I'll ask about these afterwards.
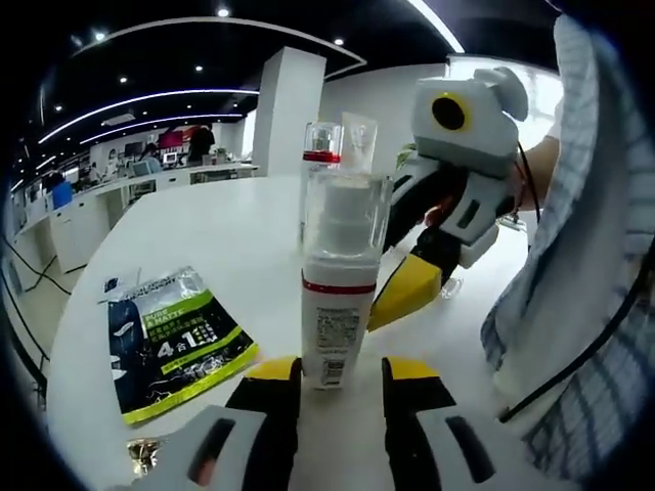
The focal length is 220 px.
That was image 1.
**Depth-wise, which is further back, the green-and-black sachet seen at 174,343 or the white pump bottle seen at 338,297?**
The green-and-black sachet.

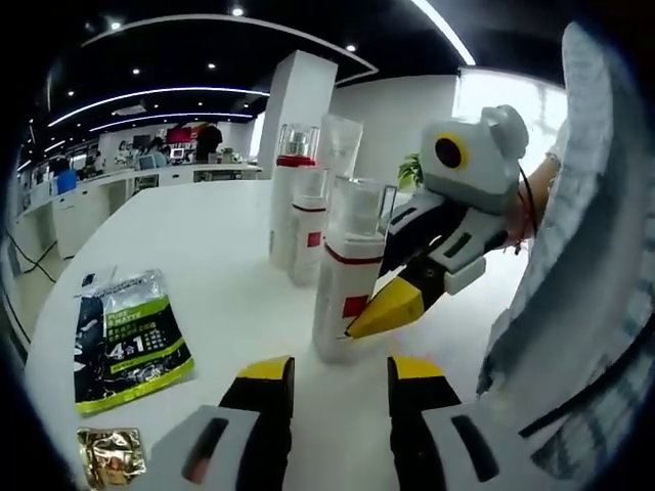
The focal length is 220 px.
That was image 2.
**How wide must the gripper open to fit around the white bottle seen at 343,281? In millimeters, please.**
31mm.

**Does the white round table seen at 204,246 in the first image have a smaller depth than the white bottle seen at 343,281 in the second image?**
Nope.

